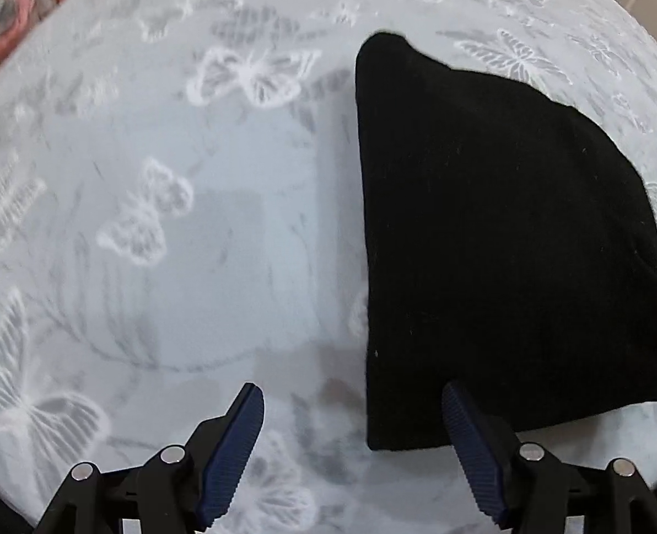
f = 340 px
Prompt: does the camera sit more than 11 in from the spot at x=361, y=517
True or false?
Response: false

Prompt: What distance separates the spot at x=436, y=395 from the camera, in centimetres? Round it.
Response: Around 13 cm.

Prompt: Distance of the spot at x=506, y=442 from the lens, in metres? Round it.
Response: I'd estimate 0.07 m.

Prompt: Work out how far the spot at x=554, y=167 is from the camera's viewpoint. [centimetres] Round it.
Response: Somewhere near 16 cm.

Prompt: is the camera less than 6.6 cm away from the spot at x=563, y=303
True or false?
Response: false

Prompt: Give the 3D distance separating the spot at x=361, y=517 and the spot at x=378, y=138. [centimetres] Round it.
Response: Close to 20 cm.

